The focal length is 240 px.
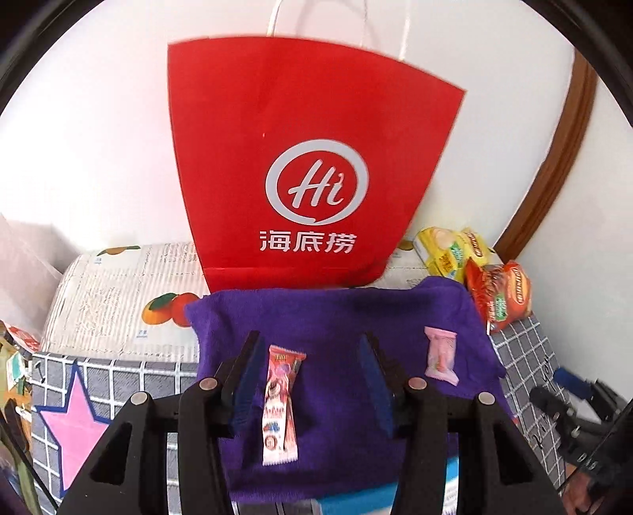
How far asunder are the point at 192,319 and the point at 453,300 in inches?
12.83

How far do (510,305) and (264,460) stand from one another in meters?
0.403

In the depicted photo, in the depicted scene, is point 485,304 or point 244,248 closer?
point 244,248

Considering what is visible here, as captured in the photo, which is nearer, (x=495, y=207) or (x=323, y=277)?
(x=323, y=277)

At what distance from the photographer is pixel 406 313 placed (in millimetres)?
291

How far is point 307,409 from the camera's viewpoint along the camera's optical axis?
21.2 centimetres

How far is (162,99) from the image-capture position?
0.177 m

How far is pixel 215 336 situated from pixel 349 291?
6.04 inches

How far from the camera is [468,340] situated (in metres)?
0.265

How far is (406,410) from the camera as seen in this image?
66mm

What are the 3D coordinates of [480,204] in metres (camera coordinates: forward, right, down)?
(0.410, 0.355, -0.150)

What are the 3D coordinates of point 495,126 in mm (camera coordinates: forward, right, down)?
(268, 313, -254)

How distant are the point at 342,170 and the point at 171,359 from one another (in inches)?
9.89

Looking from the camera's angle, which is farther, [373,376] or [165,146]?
[165,146]

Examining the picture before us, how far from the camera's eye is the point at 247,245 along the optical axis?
23.1 cm

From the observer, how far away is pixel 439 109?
13.9 cm

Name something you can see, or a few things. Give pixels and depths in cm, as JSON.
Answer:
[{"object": "purple towel", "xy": [336, 313], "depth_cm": 27.2}, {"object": "red bag", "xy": [308, 158], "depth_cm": 16.5}]

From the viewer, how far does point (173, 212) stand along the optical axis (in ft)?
0.972
